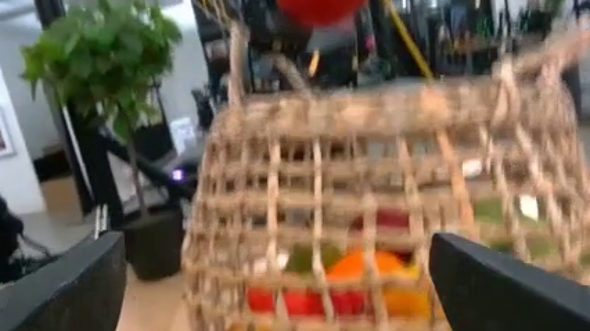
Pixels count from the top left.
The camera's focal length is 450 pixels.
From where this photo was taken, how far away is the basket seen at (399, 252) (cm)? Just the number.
24.0

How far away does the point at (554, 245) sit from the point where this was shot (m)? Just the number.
0.244

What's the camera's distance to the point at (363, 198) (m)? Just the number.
0.250

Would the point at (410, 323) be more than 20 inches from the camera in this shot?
No.

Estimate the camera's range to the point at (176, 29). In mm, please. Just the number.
636

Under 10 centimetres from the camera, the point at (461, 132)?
No.

